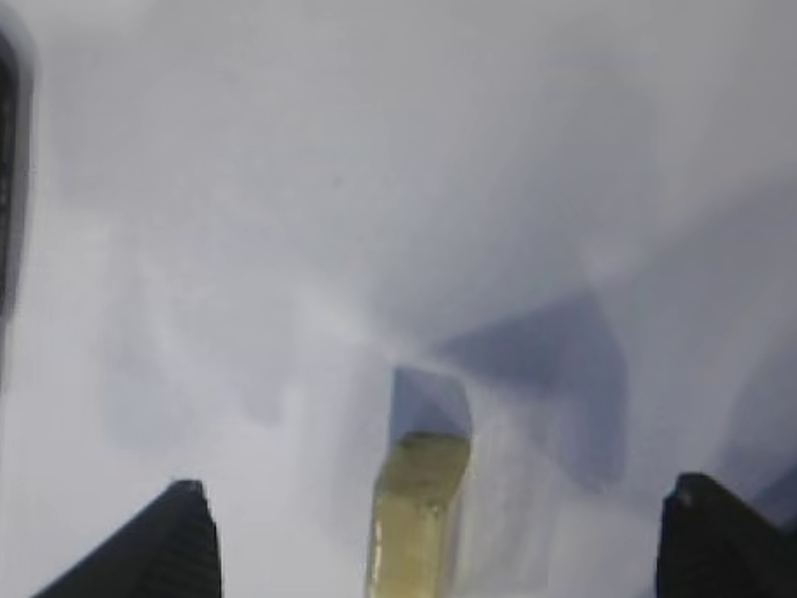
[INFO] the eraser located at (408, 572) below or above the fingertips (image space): below
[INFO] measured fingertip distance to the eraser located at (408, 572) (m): 0.013
